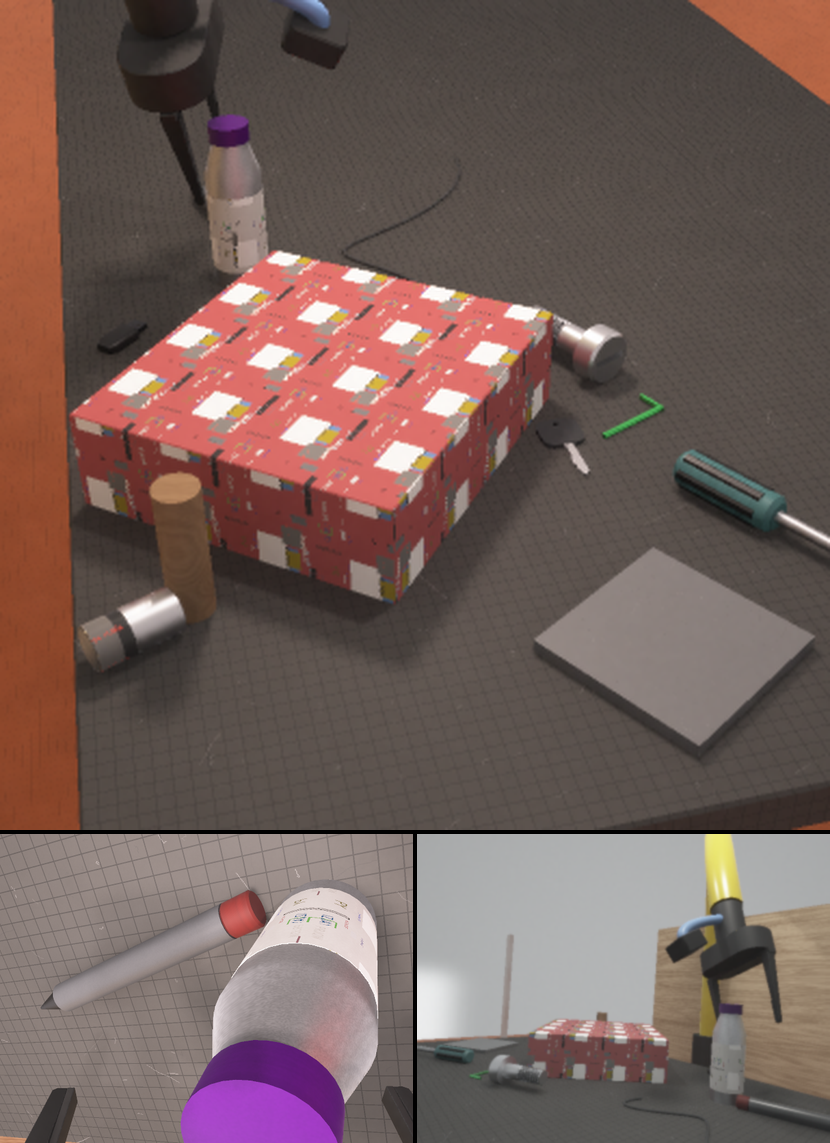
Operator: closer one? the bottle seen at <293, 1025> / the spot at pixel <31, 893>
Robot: the bottle seen at <293, 1025>
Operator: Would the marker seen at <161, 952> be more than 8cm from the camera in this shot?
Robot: yes
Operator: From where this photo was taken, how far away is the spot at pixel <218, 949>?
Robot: 20.9cm
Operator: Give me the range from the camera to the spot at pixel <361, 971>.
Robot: 11.4cm
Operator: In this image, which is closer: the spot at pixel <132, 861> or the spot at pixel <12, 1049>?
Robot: the spot at pixel <132, 861>
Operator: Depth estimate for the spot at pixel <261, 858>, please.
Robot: 18.4cm
